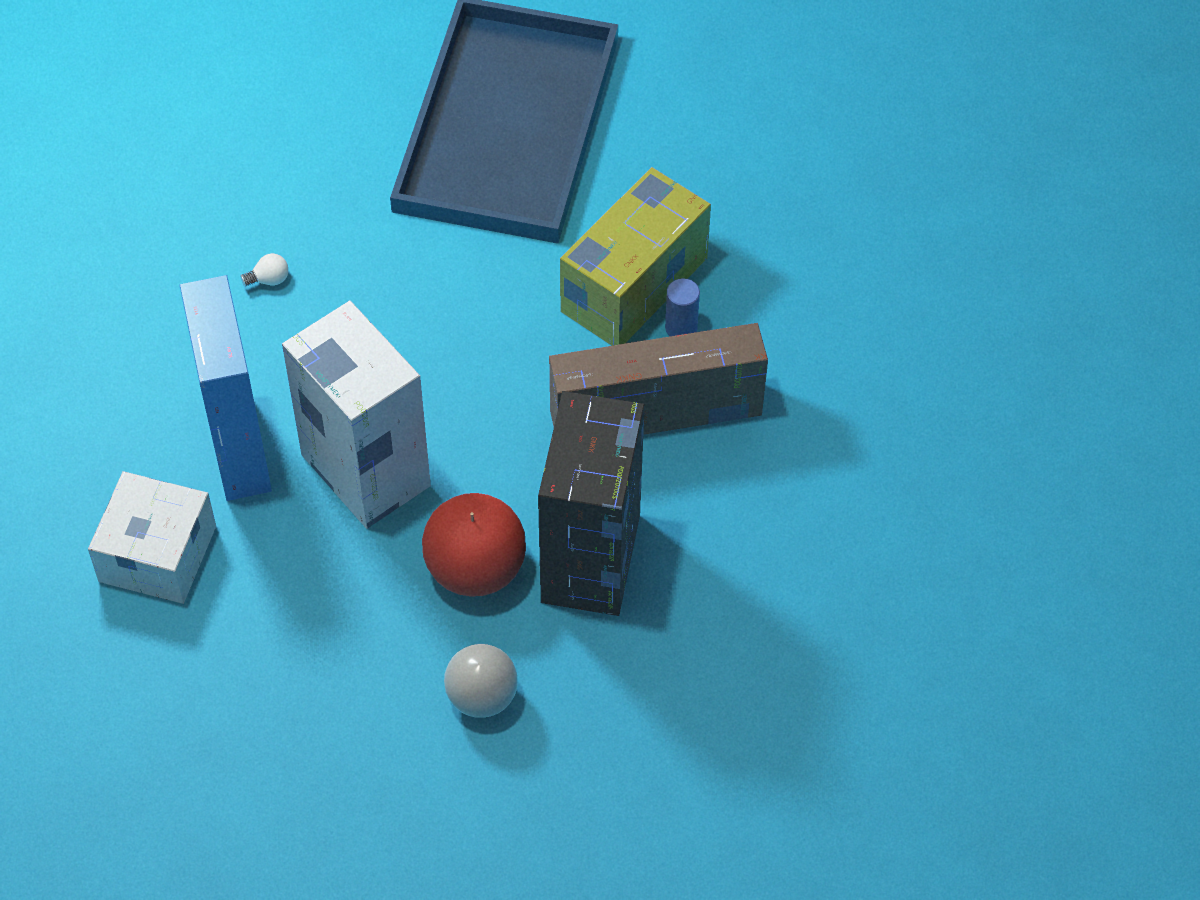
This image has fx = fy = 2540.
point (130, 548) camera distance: 1.99 metres.
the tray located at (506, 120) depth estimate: 2.28 metres.
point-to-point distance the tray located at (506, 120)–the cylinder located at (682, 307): 0.29 metres.
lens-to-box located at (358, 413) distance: 1.93 metres.
